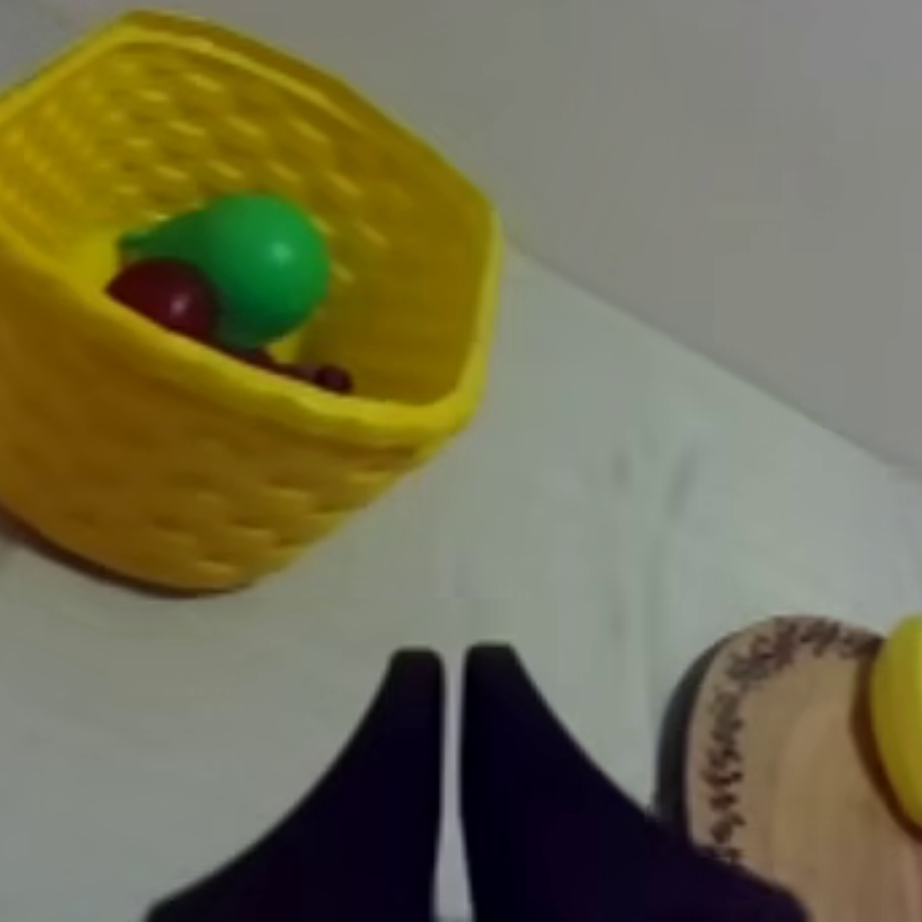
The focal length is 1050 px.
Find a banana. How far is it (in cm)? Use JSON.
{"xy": [909, 713], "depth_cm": 43.8}
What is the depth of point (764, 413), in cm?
67.3
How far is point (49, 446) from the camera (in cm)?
29.1
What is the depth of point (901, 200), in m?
0.628
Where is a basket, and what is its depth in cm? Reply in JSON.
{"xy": [179, 462], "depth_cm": 28.7}
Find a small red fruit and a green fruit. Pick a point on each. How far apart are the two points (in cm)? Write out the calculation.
Small red fruit: at (160, 287), depth ≈ 37.7 cm
Green fruit: at (249, 241), depth ≈ 41.5 cm
Offset in the image plane ≈ 3.6 cm
Depth offset = 41.5 - 37.7 = 3.8 cm
Distance = √(offset in the image plane² + depth offset²) = √(3.6² + 3.8²) = 5.2 cm
